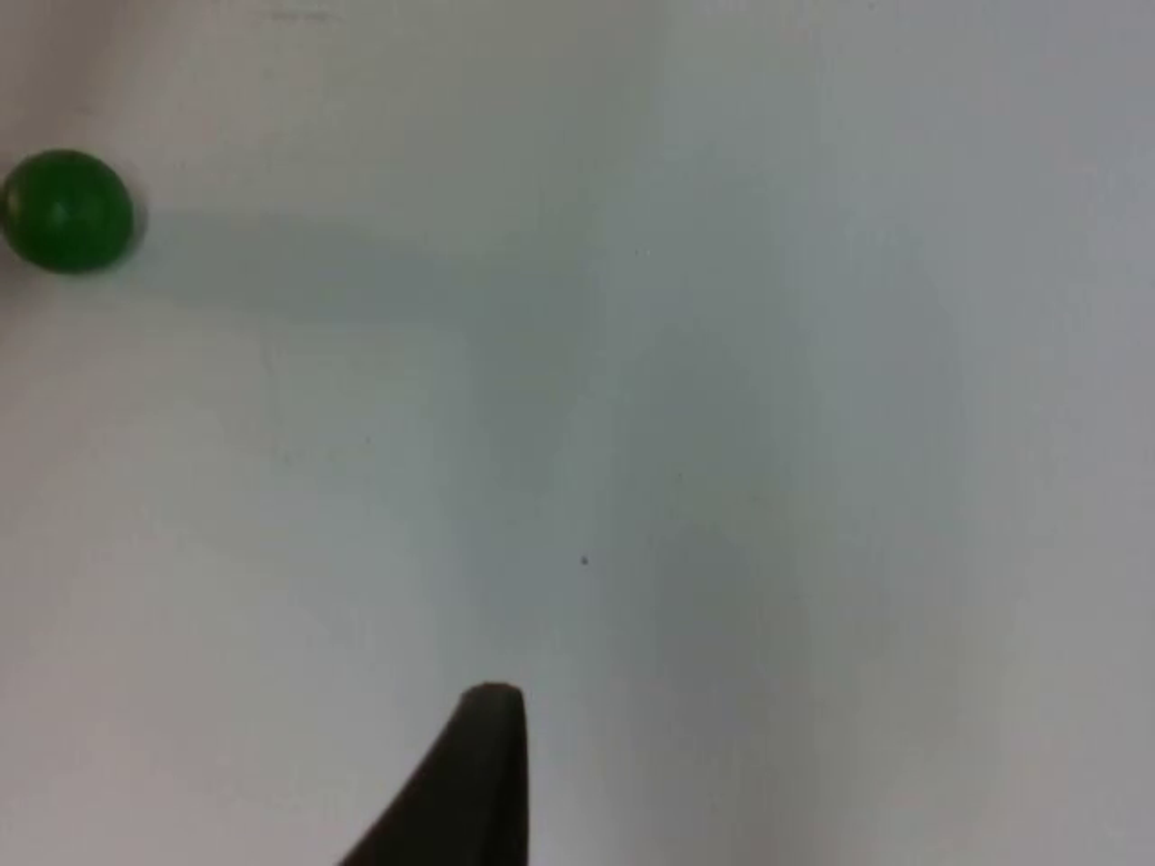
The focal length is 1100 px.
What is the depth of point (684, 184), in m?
0.432
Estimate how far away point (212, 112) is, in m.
0.444
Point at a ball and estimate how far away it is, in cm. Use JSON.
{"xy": [69, 210], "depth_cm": 39.0}
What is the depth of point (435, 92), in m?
0.446
